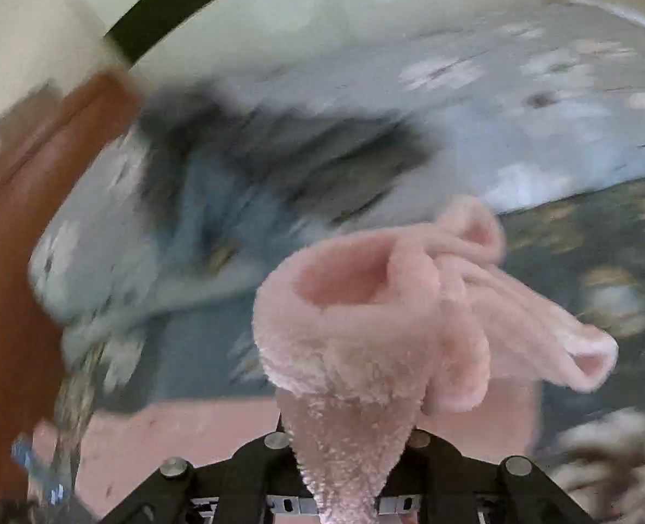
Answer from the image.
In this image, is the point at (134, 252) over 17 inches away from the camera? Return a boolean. True
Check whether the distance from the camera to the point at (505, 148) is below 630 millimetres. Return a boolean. True
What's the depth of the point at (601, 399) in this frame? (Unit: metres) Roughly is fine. Roughly 0.20 metres
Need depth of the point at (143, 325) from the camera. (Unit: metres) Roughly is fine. Roughly 0.65 metres
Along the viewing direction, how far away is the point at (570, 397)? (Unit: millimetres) Roughly 220 millimetres
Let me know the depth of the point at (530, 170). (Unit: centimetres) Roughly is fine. Roughly 36 centimetres
